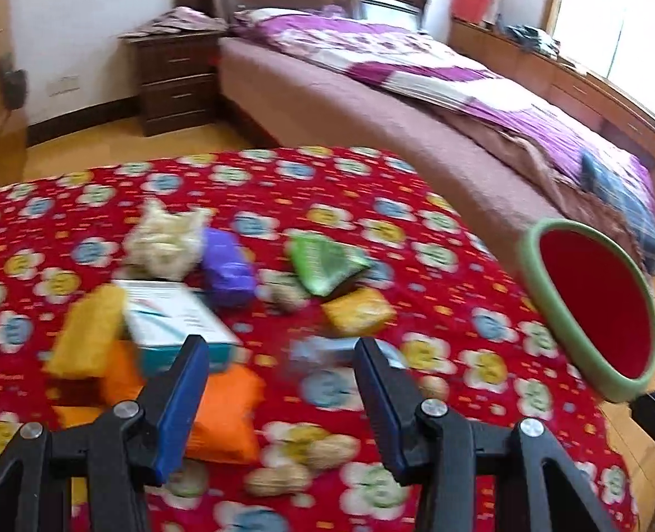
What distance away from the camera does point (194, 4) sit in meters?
1.348

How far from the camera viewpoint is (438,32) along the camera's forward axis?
2567 millimetres

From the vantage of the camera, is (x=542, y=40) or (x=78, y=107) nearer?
(x=78, y=107)

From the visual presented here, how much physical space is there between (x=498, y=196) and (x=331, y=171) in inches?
18.72

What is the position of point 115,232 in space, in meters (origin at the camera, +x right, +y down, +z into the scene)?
(-0.185, -0.029, 0.259)

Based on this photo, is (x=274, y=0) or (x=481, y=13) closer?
(x=274, y=0)

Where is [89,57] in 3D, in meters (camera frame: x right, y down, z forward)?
(-1.186, -1.078, 1.199)

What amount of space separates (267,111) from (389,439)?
52.65 inches

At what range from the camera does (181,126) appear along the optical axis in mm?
1527

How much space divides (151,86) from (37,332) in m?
1.546

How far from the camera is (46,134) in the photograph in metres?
1.290

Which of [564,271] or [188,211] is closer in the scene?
[188,211]

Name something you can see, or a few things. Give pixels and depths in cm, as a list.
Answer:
- red tablecloth [189,527]: 12.8 cm

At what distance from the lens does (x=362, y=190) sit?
366mm

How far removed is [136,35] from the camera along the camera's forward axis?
1.155 m

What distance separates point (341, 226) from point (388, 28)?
2.144m

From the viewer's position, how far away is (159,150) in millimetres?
1370

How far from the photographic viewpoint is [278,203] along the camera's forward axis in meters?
0.324
